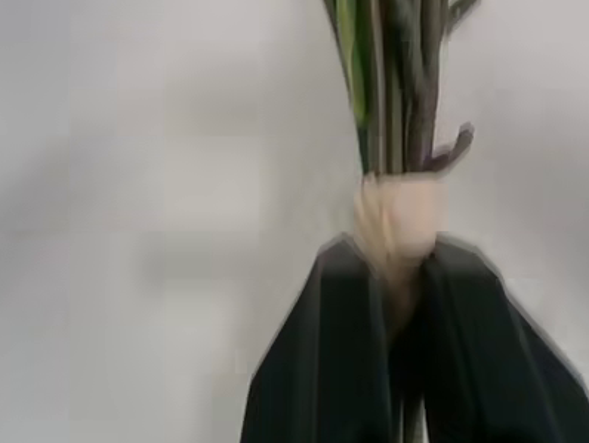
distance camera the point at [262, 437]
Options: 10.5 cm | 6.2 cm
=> 6.2 cm
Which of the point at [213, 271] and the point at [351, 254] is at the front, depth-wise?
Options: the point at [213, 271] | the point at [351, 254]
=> the point at [351, 254]
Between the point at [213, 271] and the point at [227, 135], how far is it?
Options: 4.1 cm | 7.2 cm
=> 4.1 cm
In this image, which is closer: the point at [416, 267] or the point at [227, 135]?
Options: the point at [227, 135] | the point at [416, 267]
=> the point at [416, 267]
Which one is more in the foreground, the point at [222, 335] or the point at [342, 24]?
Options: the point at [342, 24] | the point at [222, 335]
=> the point at [342, 24]
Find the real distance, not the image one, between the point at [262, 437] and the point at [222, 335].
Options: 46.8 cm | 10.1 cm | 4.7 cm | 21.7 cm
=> 10.1 cm
